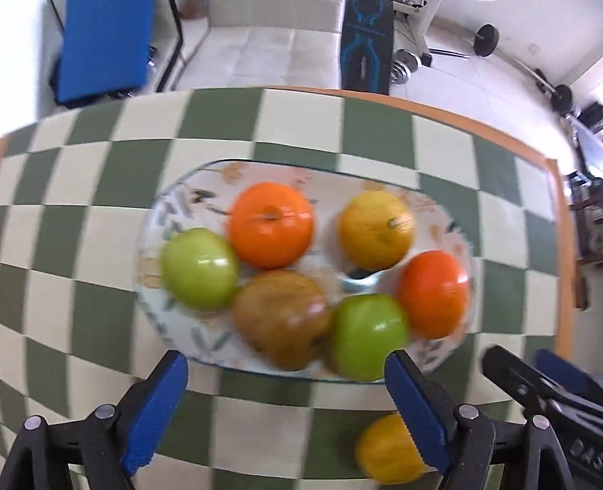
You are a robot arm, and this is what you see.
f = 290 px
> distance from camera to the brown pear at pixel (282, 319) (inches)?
6 in
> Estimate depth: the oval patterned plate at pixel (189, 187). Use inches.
8 in
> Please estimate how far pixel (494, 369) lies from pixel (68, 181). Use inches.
16 in
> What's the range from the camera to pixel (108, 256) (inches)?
8 in
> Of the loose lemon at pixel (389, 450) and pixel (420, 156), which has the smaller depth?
the loose lemon at pixel (389, 450)
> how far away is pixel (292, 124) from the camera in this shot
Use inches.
10 in
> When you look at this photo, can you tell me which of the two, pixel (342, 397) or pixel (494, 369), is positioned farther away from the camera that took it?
pixel (342, 397)
